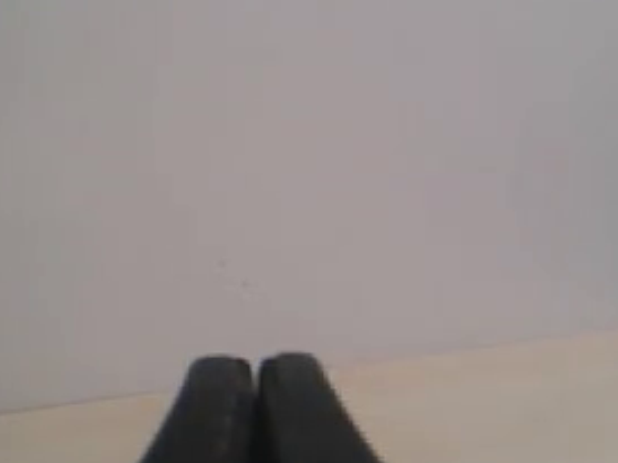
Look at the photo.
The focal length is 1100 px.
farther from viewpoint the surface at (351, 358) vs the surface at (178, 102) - the surface at (351, 358)
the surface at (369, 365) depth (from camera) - 880mm
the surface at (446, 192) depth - 822mm
